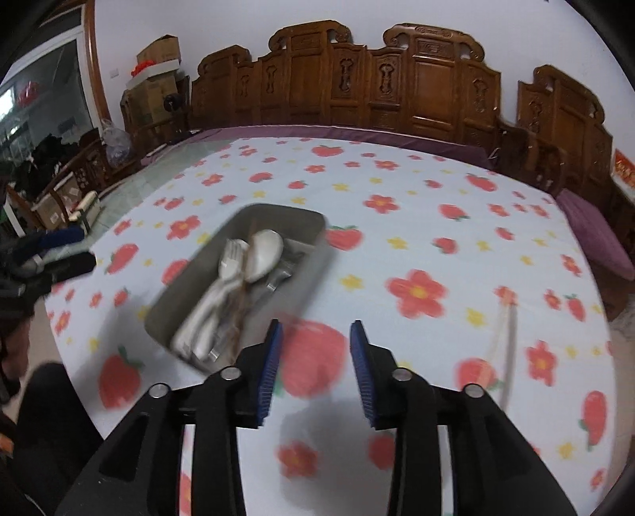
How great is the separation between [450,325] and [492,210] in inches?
11.23

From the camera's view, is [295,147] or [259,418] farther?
[295,147]

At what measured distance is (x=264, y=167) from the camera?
521mm

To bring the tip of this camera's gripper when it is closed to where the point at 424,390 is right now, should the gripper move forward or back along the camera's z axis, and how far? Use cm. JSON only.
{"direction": "back", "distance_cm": 6.2}

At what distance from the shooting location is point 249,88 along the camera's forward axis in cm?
124.4

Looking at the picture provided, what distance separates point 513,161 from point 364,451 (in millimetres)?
909

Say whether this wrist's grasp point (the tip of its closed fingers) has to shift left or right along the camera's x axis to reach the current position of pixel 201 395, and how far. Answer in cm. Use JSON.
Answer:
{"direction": "left", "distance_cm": 3.7}

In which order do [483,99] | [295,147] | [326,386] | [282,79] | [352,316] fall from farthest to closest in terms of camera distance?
[282,79] > [483,99] > [295,147] > [352,316] > [326,386]

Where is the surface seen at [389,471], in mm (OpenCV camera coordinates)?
(57, 159, 135)

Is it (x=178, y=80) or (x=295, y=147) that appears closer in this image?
(x=295, y=147)

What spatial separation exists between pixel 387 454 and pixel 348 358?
0.096 metres

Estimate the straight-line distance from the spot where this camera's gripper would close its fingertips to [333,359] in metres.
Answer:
0.095

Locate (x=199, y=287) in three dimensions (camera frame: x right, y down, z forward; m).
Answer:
(-0.133, 0.023, 0.258)

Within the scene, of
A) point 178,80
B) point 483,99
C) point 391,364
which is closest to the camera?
point 391,364

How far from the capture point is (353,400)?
0.598ft

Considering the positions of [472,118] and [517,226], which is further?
[472,118]

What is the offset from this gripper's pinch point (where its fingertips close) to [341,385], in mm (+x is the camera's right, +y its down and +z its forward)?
(21, 65, 64)

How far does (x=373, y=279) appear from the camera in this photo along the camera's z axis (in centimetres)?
27.2

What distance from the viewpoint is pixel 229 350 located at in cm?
21.9

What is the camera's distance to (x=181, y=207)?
1.431 ft

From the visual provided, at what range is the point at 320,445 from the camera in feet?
0.515

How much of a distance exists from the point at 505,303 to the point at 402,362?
0.520 feet

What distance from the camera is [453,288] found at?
252 mm

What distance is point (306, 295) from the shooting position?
0.818ft

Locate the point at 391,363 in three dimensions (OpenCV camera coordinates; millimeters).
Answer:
(28, 36, 84)

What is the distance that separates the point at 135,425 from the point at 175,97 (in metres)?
1.997

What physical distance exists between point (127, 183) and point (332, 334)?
89.0 cm
